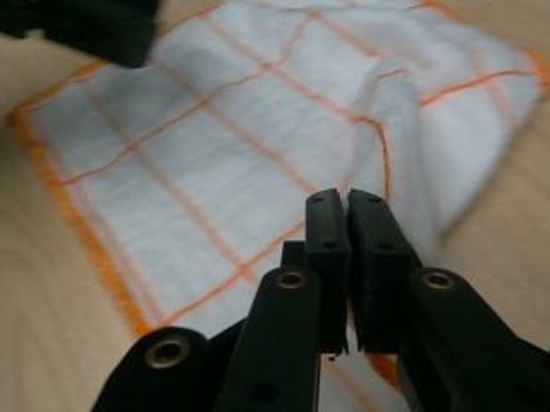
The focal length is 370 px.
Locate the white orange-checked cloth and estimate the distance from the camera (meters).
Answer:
[226, 129], 0.199 meters

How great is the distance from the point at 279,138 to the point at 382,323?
0.419 feet

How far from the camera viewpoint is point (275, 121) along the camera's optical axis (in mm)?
195

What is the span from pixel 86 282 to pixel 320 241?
124 millimetres

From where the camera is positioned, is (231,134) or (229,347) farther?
(231,134)

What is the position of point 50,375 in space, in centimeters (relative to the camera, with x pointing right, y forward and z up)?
(-8.1, 14.3, -6.2)

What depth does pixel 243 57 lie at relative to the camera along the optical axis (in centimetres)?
23.3

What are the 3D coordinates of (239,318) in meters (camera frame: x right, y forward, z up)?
(-0.013, 0.139, -0.041)

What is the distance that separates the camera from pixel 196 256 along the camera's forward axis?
158mm

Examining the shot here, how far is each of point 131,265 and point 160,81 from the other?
0.125m

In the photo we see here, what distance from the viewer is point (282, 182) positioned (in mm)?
171

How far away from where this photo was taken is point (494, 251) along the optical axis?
0.436 feet

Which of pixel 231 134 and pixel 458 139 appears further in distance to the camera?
pixel 231 134

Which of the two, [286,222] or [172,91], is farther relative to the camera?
[172,91]

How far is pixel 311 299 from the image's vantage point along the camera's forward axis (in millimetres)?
66

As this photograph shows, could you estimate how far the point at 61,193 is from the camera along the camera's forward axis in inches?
7.72

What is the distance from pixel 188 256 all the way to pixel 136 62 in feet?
0.270

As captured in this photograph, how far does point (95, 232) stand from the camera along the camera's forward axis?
0.177 m
